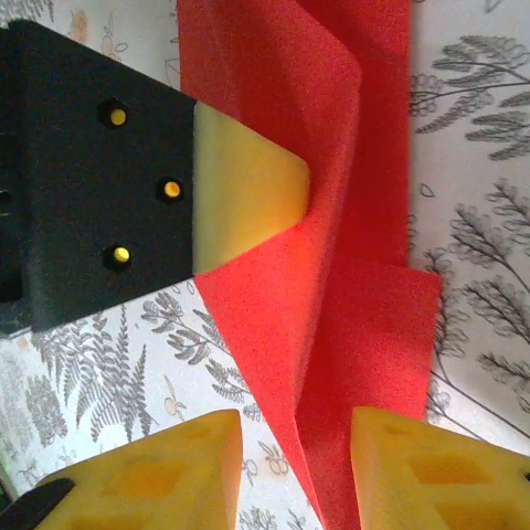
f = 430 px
[request] gap between jaw tips and the red sheet at x=324, y=315?
(A) 3.7cm (B) 6.9cm (C) 2.0cm
[reply] A
